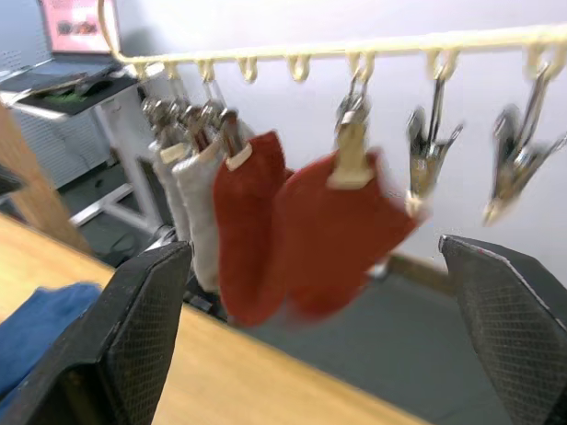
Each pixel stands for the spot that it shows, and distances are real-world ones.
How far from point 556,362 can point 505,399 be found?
19 mm

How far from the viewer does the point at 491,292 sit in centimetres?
7.9

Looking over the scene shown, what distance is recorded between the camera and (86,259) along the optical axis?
1.471 feet

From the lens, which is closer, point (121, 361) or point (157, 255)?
point (121, 361)

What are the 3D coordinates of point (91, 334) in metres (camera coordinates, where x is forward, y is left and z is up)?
(0.061, 0.033, -0.021)

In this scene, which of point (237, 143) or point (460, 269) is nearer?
point (460, 269)

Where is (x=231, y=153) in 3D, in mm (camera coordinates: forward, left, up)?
(265, 38, 44)

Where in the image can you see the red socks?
[306,231]

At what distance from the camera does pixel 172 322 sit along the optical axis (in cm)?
8.8

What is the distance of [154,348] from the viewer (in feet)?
0.25

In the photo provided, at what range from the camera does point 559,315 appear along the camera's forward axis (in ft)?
0.20

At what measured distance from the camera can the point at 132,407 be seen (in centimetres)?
6.6

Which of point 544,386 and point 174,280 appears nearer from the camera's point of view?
point 544,386

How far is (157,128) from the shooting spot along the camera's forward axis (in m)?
0.28

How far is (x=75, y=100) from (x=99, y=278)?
772 mm

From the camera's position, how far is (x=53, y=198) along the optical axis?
0.51 meters

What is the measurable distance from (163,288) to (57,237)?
53.7cm
